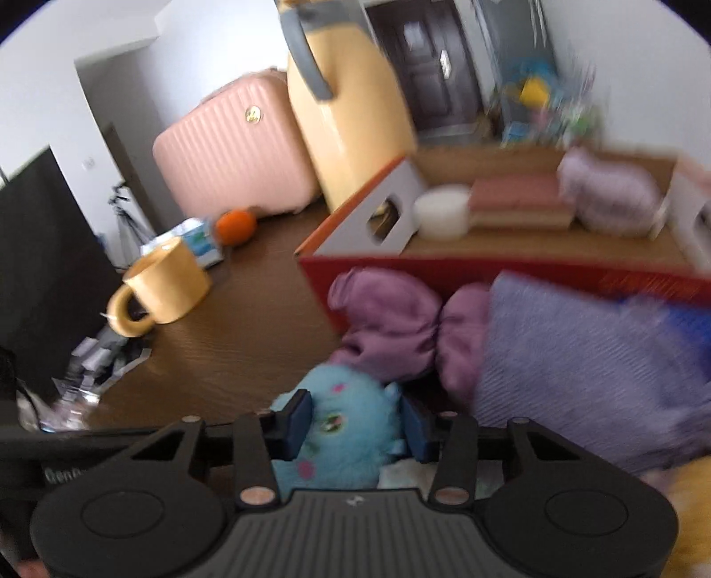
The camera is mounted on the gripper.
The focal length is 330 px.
The spot at pixel <597, 293> is how far from the camera? (in cm) Digits only. 12.7
distance camera the spot at pixel <544, 186>
(in cm) Digits only. 26.4
Can you tell me whether the spot at pixel <256, 201> or the spot at pixel <250, 353> is closer to the camera? spot at pixel <250, 353>
I'd like the distance from the camera to the spot at pixel <436, 206>. (in cm) Digits only. 29.2
